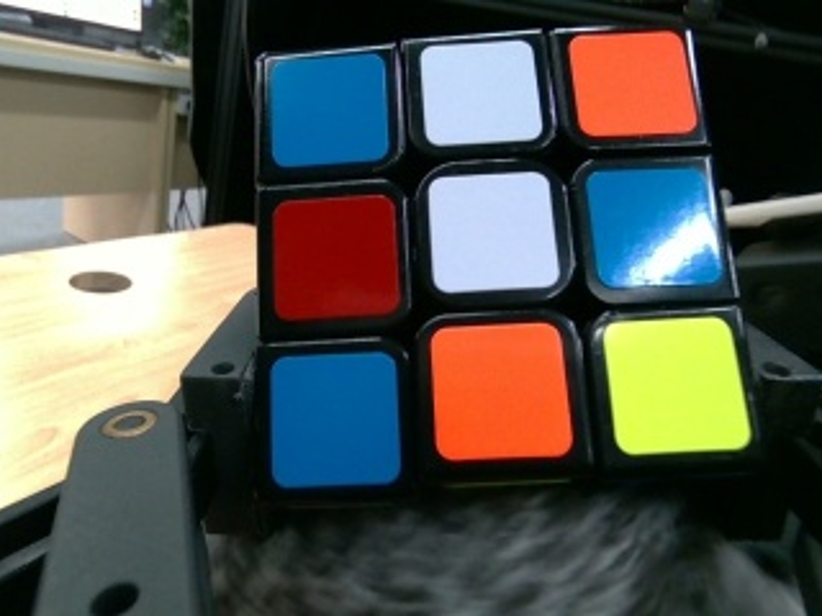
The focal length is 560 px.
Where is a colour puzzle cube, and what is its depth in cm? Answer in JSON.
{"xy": [502, 337], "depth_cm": 7.4}
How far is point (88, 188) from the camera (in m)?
1.664
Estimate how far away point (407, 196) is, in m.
0.081
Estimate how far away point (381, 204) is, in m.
0.078
